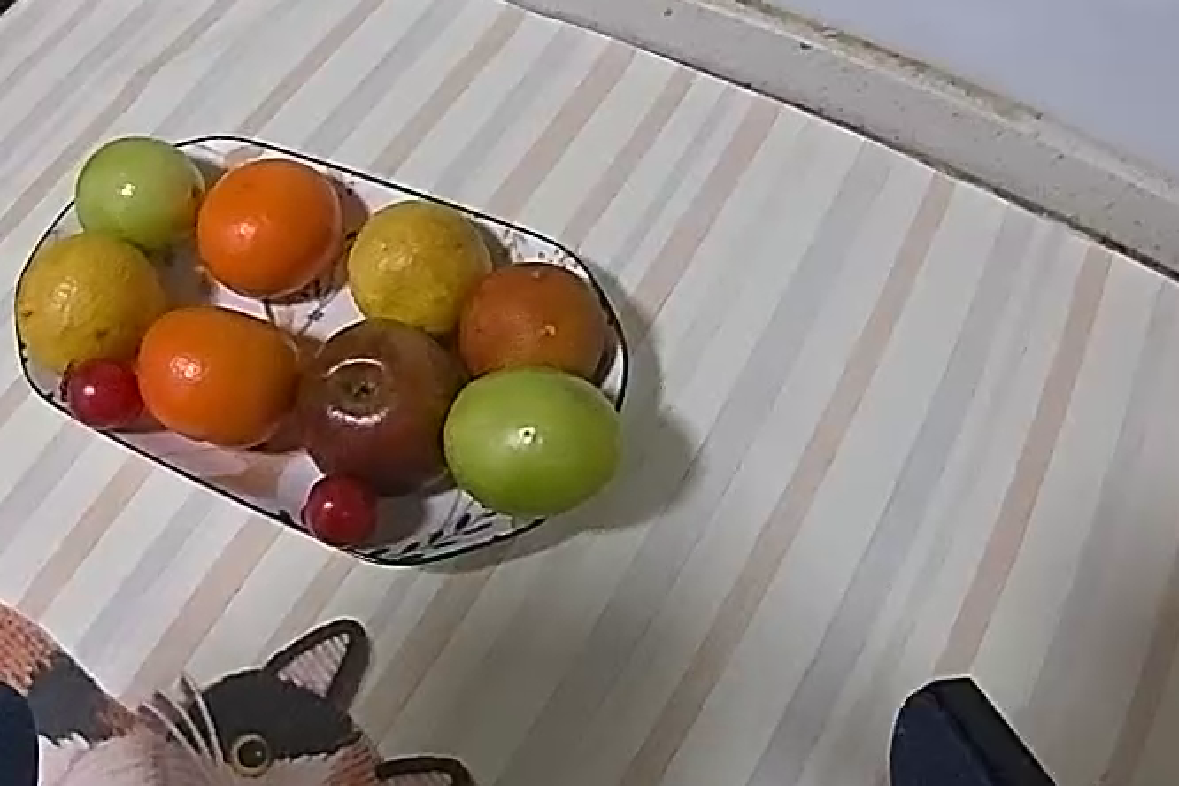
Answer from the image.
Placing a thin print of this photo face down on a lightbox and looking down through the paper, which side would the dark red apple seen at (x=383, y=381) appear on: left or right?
Right
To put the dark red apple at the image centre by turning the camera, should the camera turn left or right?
Left
